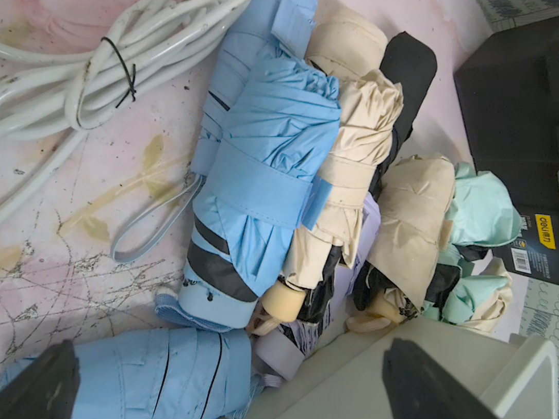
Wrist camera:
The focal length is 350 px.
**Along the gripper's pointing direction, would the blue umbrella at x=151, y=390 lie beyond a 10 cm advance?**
no

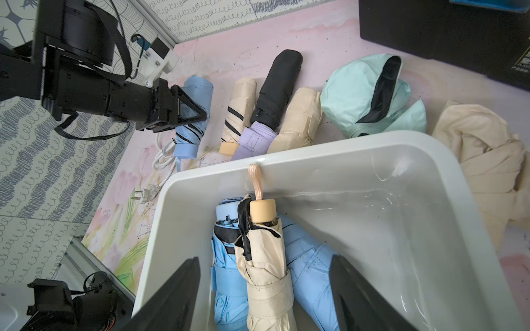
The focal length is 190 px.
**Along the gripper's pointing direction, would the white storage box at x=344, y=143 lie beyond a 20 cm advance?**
no

